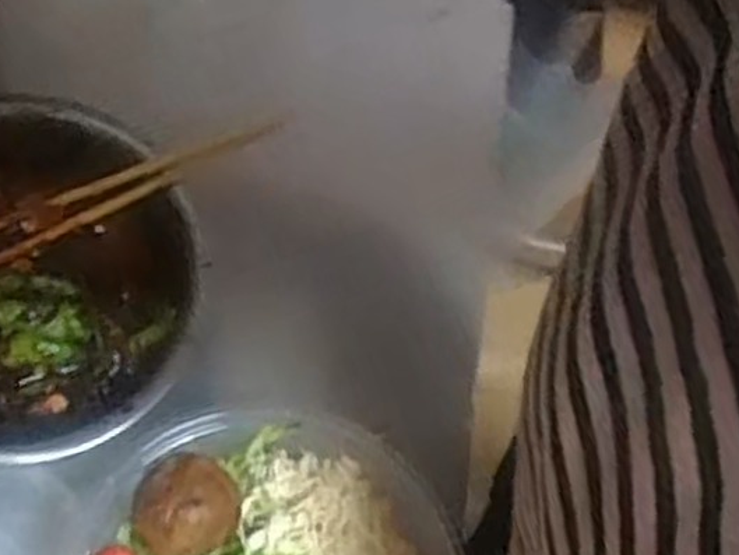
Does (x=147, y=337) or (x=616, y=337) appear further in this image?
(x=147, y=337)

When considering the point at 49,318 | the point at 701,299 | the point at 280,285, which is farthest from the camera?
the point at 280,285

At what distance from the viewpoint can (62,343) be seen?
1.672ft

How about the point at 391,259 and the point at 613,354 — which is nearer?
the point at 613,354

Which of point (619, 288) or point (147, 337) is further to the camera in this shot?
point (147, 337)

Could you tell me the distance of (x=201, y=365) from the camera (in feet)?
1.81

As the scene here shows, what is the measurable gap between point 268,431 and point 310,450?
21 mm

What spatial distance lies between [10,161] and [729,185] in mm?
384

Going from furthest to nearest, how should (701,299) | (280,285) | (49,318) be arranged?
(280,285) → (49,318) → (701,299)

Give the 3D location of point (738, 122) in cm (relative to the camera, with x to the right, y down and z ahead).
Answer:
(9.1, -3.8, 28.0)

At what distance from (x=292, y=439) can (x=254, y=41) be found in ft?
0.86

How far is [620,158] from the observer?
32.5cm

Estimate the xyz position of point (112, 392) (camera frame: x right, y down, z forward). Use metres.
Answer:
(-0.127, 0.056, 0.514)

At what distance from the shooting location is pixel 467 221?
0.86m

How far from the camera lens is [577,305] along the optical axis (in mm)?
319

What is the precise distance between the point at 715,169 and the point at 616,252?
0.04m

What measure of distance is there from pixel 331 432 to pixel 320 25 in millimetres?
281

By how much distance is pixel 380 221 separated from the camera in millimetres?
808

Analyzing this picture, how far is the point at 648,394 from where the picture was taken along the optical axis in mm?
282

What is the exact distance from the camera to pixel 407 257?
84.6cm

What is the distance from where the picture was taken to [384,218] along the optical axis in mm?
807

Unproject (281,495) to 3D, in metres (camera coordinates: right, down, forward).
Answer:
(-0.038, 0.093, 0.450)

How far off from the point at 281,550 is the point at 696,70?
24.9cm
